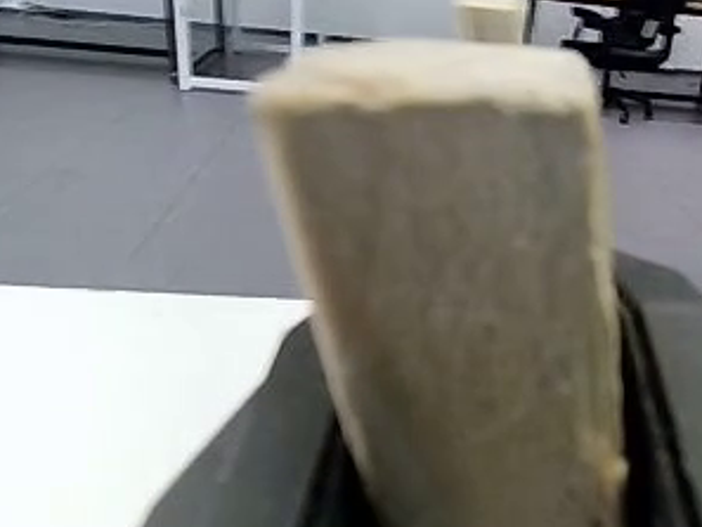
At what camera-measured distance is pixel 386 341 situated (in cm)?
6.0

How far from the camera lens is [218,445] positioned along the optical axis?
0.065m

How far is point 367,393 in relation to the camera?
62mm

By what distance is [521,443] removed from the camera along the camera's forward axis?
6.2 cm

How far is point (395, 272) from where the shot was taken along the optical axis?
0.192 feet

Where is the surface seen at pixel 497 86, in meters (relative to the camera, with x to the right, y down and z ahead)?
(0.011, -0.014, 0.054)

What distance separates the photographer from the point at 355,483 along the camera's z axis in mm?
65

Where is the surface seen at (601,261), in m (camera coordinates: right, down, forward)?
(0.021, 0.000, 0.057)

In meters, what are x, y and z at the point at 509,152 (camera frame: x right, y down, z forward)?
(0.012, -0.009, 0.054)

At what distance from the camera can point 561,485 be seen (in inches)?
2.47

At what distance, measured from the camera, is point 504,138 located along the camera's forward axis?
0.054 m

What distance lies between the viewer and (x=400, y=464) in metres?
0.064
